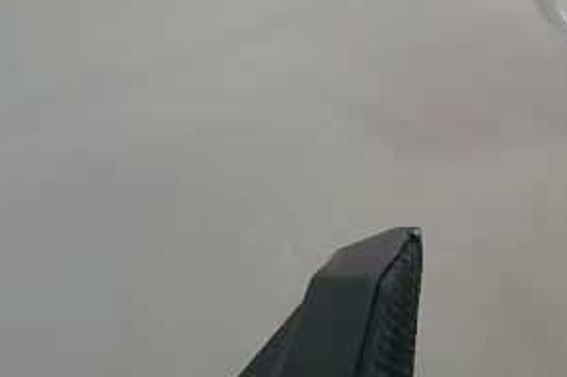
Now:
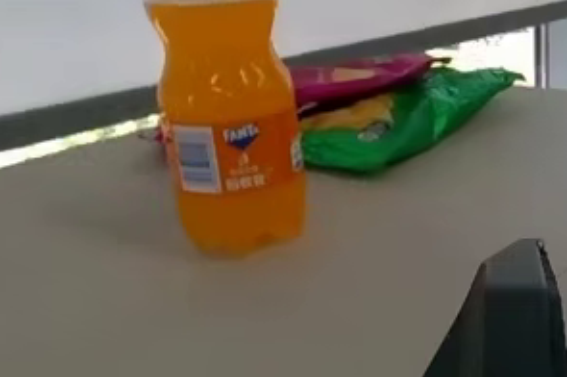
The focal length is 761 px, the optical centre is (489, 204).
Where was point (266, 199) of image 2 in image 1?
out of view
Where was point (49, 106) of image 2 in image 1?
out of view
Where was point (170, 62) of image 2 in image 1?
out of view
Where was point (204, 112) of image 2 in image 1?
out of view
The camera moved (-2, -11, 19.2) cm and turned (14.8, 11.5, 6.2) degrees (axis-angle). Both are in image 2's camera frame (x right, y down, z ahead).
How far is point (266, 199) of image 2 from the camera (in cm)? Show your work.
In image 1: out of view, so can't triangulate
Depth by eye ≈ 35.8 cm
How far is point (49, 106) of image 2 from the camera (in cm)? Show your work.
In image 1: out of view, so can't triangulate
Depth by eye ≈ 63.6 cm
